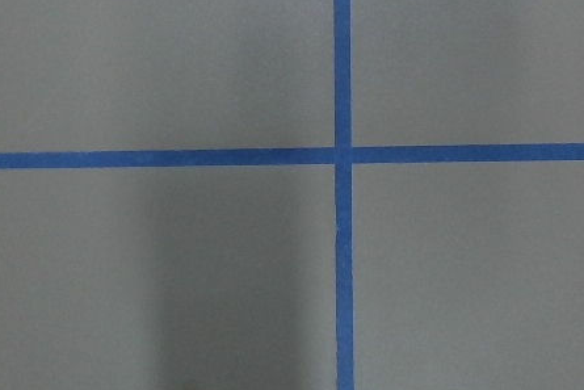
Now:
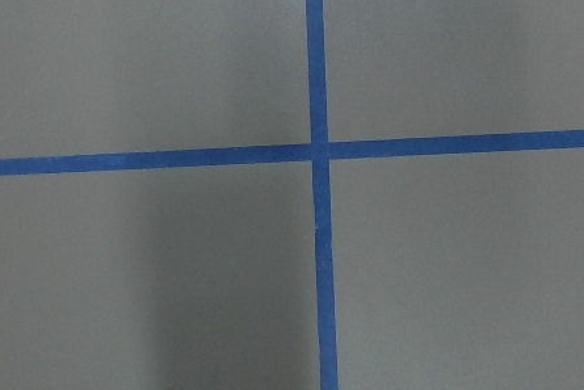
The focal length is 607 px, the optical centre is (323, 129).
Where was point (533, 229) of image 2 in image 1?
[547, 237]
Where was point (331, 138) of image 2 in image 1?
[354, 143]
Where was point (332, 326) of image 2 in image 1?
[350, 324]
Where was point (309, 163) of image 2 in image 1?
[332, 166]
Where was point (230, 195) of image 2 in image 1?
[254, 194]
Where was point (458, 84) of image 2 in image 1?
[479, 95]
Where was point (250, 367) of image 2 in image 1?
[268, 361]
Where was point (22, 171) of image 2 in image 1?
[53, 164]
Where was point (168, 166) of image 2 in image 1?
[195, 164]
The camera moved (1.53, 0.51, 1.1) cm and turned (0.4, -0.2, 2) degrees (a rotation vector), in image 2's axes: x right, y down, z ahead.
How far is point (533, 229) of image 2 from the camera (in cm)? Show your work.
Same point in image 1: (547, 237)
Lens distortion: small
Without the rotation = (547, 237) rotated by (-0.4, 0.2, -2) degrees = (553, 234)
Disparity in x = 553 − 533 = 20 px
Pixels from centre = 553 − 323 = 230 px
Depth = (focal length × move right − pixels from centre × move ahead) ÷ disparity = (607 × 1.53 − 230 × 1.1) ÷ 20 = (928.71 − 253) ÷ 20 = 675.71 ÷ 20 = 33.8 cm
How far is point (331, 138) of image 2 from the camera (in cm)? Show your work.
Same point in image 1: (354, 143)
Lens distortion: small
Without the rotation = (354, 143) rotated by (-0.4, 0.2, -2) degrees = (357, 146)
Disparity in x = 357 − 331 = 26 px
Pixels from centre = 357 − 323 = 34 px
Depth = (focal length × move right − pixels from centre × move ahead) ÷ disparity = (607 × 1.53 − 34 × 1.1) ÷ 26 = (928.71 − 37.4) ÷ 26 = 891.31 ÷ 26 = 34.3 cm
